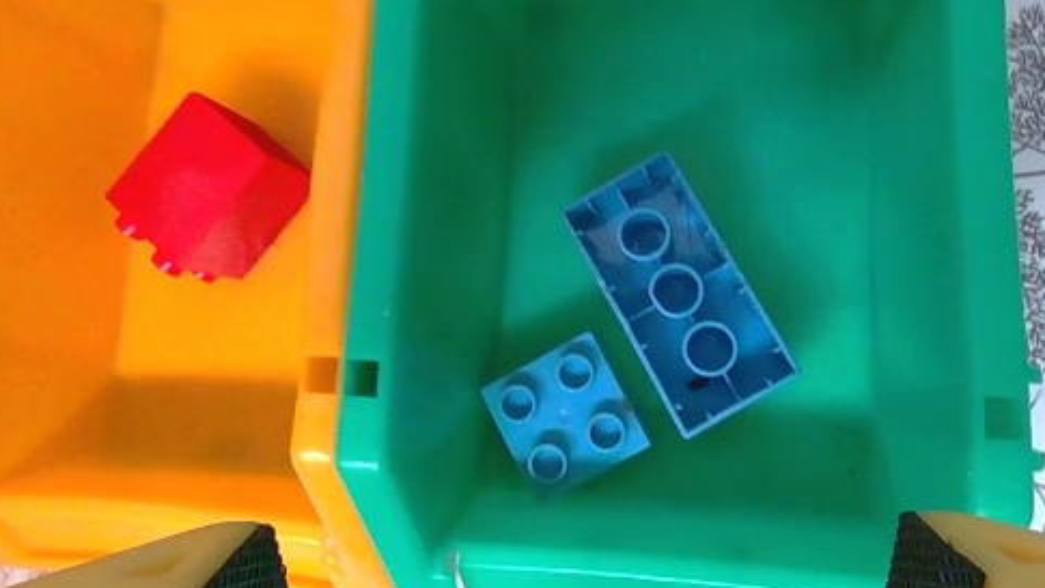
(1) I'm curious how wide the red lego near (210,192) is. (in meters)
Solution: 0.042
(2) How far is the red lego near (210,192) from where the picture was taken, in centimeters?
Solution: 22.4
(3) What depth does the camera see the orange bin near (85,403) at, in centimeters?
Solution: 24.4
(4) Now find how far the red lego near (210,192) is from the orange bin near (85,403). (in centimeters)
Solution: 7.9
